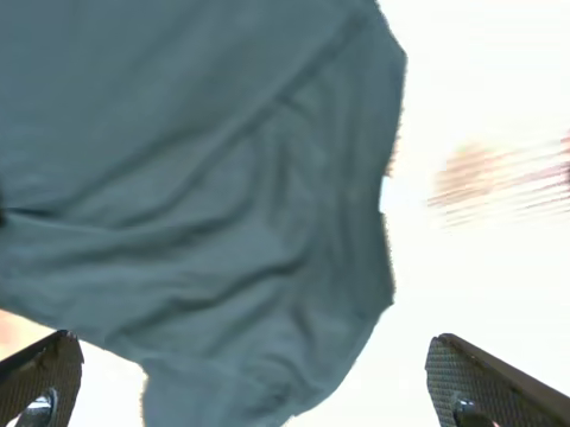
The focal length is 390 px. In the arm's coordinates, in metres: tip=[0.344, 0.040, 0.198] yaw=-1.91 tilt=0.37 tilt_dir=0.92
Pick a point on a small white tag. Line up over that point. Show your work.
Small white tag: at (385, 195)
Going straight down, the gripper lands at: (355, 176)
Error right in the picture ≈ 0.022 m
Error up in the picture ≈ -0.011 m
Picture right, in the arm's axes = (cos(yaw), sin(yaw)) = (cos(-1.91), sin(-1.91)) = (-0.333, -0.943)
Picture up, in the arm's axes = (-sin(yaw), cos(yaw)) = (0.943, -0.333)
Move = error right * picture right + error up * picture up = 0.022 * (-0.333, -0.943) + (-0.011) * (0.943, -0.333) = (-0.018, -0.017) m
Target = tip + move = (0.344, 0.040) + (-0.018, -0.017) = (0.326, 0.023) m
Distance to move = sqrt((-0.018)^2 + (-0.017)^2) = 0.025 m
Lined up already (within 0.02 m)? 0.025 >= 0.02, so no
